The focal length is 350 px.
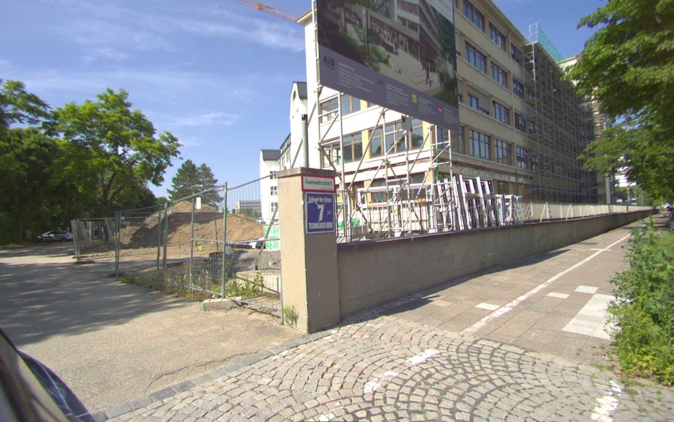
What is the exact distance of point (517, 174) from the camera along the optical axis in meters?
38.5

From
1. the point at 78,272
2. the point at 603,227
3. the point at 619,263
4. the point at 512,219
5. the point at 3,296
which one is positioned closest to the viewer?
the point at 3,296

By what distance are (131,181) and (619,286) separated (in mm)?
26928

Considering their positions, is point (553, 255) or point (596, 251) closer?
point (553, 255)

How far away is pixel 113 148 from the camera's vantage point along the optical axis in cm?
2500

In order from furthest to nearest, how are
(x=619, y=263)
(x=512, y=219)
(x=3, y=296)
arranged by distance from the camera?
1. (x=512, y=219)
2. (x=619, y=263)
3. (x=3, y=296)

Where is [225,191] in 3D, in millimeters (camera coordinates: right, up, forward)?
(-1750, 291, 5797)

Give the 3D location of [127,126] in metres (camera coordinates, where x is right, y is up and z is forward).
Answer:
(-15.86, 6.27, 27.15)

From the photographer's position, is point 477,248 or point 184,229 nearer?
point 477,248

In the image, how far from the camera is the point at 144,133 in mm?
27688

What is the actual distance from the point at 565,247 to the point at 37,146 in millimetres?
40390

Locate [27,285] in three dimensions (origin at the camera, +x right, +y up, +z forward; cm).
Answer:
(-831, -201, 957)

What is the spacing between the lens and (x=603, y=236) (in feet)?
56.8

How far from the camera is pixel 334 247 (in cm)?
447

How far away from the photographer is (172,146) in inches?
1080

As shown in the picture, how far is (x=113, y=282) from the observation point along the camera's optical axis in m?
9.39

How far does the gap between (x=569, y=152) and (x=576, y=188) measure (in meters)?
11.9

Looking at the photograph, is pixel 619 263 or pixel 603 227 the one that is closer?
pixel 619 263

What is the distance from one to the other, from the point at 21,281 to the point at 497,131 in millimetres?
36451

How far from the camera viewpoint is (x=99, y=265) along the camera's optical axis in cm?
1503

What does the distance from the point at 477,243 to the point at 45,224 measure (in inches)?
2220

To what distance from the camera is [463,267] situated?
7386mm

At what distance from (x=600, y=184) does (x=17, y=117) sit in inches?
3039
